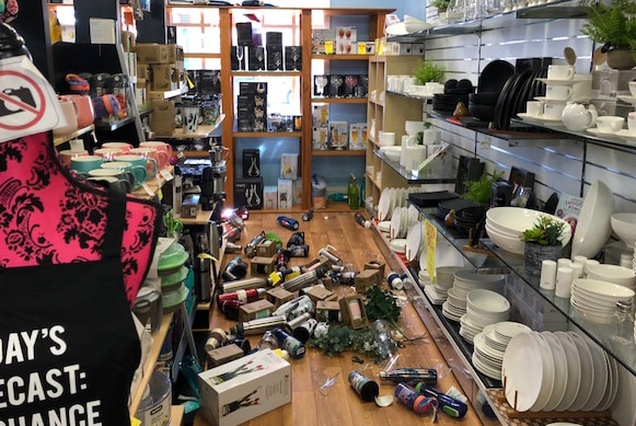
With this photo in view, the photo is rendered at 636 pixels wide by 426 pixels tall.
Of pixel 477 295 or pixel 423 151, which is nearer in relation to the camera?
pixel 477 295

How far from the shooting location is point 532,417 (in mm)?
2359

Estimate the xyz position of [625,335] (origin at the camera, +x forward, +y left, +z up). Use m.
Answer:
(1.74, -0.85, -0.34)

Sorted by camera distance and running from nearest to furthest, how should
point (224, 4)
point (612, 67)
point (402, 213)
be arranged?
point (612, 67) → point (402, 213) → point (224, 4)

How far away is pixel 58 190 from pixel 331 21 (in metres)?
6.16

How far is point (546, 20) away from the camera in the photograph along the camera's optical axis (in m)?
2.96

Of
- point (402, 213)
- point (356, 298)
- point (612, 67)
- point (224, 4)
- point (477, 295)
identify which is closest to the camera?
point (612, 67)

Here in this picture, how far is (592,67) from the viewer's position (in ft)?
7.91

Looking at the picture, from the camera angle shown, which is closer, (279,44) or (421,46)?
(421,46)

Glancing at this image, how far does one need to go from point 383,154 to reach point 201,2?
2773mm

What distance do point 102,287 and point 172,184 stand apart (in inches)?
88.6

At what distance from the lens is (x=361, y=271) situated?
15.5 feet

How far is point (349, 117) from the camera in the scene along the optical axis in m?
7.06

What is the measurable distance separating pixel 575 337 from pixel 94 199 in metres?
2.05

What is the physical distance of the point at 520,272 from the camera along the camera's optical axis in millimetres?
2273

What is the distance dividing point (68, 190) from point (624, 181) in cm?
209

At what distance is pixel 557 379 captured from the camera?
233cm

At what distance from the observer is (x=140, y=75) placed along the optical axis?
3599 millimetres

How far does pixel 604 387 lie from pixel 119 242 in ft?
6.63

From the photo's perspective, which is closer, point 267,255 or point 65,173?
point 65,173

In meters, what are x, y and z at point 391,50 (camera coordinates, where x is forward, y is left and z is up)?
(5.39, -0.64, 1.41)

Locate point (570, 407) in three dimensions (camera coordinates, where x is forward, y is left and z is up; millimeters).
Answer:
(2377, -960, -740)

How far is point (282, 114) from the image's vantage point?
6.85 meters
